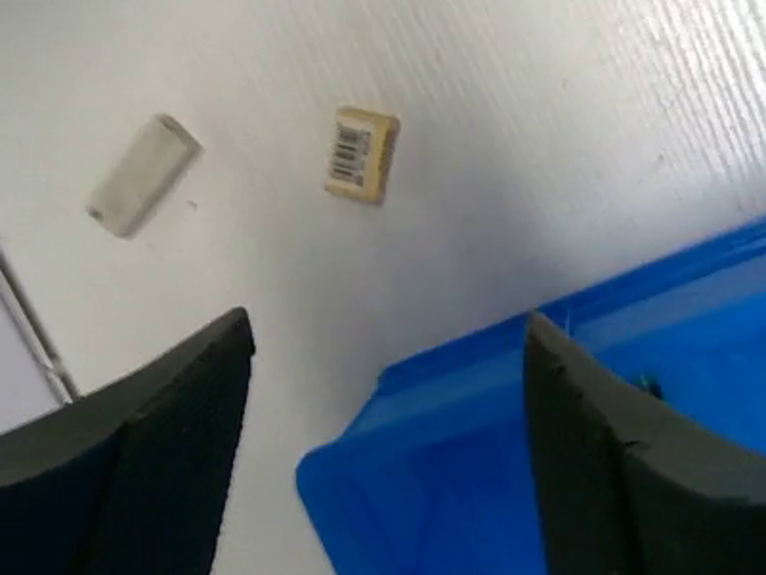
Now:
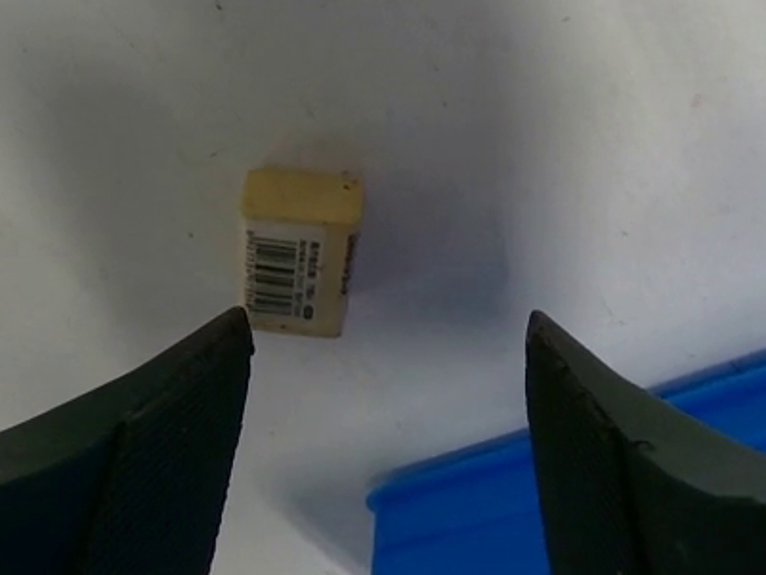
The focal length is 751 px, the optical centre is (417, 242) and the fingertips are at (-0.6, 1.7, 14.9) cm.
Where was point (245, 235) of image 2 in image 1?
[335, 125]
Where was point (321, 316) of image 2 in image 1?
[367, 183]
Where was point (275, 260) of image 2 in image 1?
[347, 141]
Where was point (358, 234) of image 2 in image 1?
[395, 132]
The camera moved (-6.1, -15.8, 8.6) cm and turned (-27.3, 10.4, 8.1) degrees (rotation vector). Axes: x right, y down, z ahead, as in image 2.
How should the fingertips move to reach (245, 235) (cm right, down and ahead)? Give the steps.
Match in image 1: (335, 125)
Lens distortion: small
Without the rotation = (335, 125) rotated by (27.3, -10.4, -8.1) degrees = (104, -293)
Disparity in y = -293 − 235 = -528 px
Pixels from centre = -293 − 242 = -535 px
Depth = (focal length × move down − pixels from centre × move ahead) / disparity = (751 × (-15.8) − (-535) × 8.6) / (-528) = (-11865.8 − (-4601)) / (-528) = -7264.8 / (-528) = 13.8 cm
Right of the camera = (x − centre x) × depth / focal length = (245 − 417) × 13.8 / 751 = -3.2 cm
Down from the camera = (y − centre y) × depth / focal length = (235 − 242) × 13.8 / 751 = -0.1 cm
Offset = (right, down, depth) − fingertips = (-3.2, -0.1, 13.8) − (-0.6, 1.7, 14.9) = (-2.6, -1.8, -1.1) cm
Is that point where the fingertips would close? no
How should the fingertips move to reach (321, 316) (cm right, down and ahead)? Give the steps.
Match in image 1: (367, 183)
Lens distortion: small
Without the rotation = (367, 183) rotated by (27.3, -10.4, -8.1) degrees = (164, -211)
Disparity in y = -211 − 316 = -527 px
Pixels from centre = -211 − 242 = -453 px
Depth = (focal length × move down − pixels from centre × move ahead) / disparity = (751 × (-15.8) − (-453) × 8.6) / (-527) = (-11865.8 − (-3895.8)) / (-527) = -7970 / (-527) = 15.1 cm
Right of the camera = (x − centre x) × depth / focal length = (321 − 417) × 15.1 / 751 = -1.9 cm
Down from the camera = (y − centre y) × depth / focal length = (316 − 242) × 15.1 / 751 = 1.5 cm
Offset = (right, down, depth) − fingertips = (-1.9, 1.5, 15.1) − (-0.6, 1.7, 14.9) = (-1.3, -0.2, 0.2) cm
Is that point where the fingertips would close? yes
